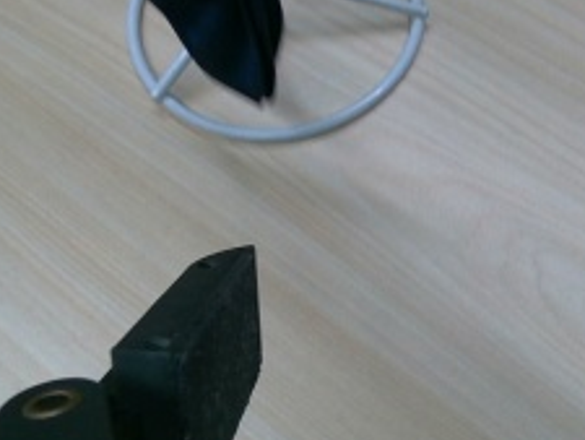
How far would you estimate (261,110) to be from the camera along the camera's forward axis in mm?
257

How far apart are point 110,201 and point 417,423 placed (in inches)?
6.11

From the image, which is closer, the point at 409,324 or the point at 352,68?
the point at 409,324

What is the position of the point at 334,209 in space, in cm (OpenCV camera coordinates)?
(1.8, -0.4, 23.4)

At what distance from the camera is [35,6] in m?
0.300

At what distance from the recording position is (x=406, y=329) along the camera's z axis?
0.211 m

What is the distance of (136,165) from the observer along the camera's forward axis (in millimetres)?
258

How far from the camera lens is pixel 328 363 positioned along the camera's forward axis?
0.695 ft

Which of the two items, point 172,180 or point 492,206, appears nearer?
point 492,206

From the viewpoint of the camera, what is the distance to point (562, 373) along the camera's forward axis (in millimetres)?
194

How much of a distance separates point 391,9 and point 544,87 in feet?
0.258

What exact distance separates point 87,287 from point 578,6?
0.248 meters

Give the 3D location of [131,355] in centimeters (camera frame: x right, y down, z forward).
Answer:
(-1.9, 1.6, 7.0)

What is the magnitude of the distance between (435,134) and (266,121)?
74mm

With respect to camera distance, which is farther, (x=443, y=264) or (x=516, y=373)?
(x=443, y=264)

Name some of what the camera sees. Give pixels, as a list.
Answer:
- bow tie (222, 1)

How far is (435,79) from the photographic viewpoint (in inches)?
9.76

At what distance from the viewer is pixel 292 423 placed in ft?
0.677
